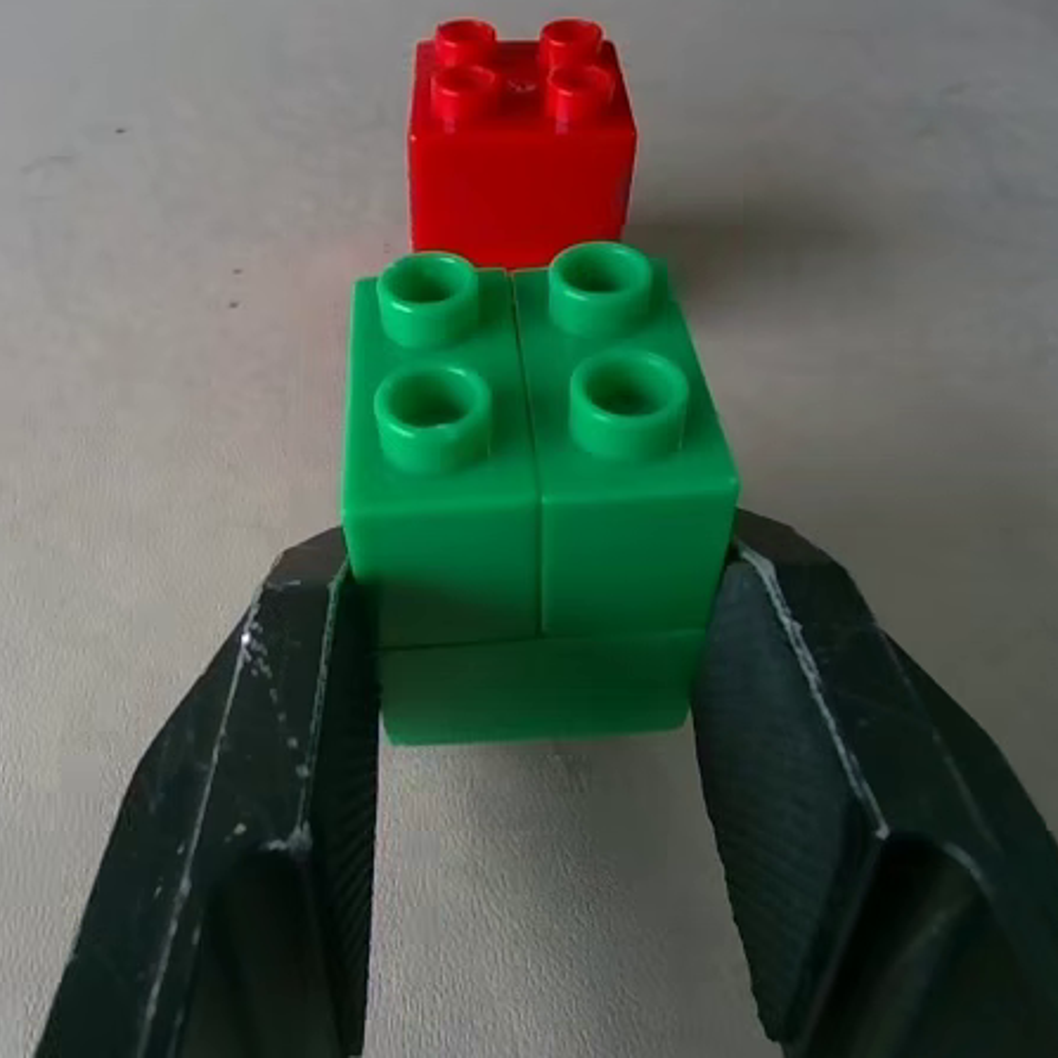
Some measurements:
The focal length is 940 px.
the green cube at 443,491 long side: 3.9 centimetres
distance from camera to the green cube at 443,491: 7.7 centimetres
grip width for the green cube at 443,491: 1.6 centimetres
